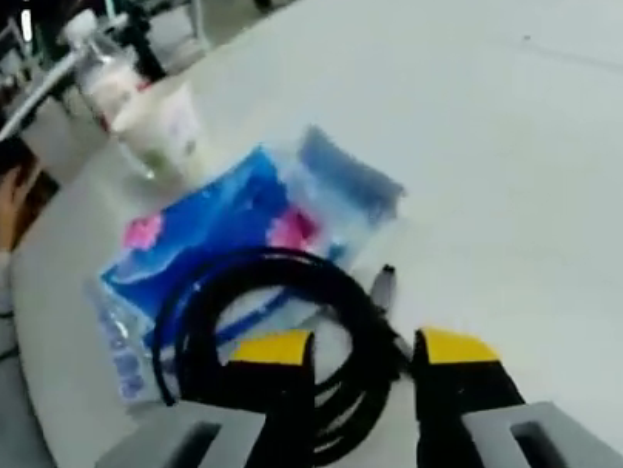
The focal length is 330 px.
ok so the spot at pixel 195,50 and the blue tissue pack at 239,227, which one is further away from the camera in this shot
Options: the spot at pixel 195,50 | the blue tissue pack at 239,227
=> the spot at pixel 195,50
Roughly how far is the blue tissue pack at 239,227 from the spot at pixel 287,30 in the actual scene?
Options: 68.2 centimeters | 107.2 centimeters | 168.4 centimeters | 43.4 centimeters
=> 43.4 centimeters
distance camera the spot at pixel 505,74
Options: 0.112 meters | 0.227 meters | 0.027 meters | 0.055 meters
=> 0.227 meters
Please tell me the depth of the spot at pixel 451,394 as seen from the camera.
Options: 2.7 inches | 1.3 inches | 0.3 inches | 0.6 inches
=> 2.7 inches
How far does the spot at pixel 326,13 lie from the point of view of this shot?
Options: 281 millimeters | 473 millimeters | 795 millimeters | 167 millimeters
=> 473 millimeters
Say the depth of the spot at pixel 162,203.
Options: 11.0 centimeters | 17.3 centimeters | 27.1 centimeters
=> 27.1 centimeters
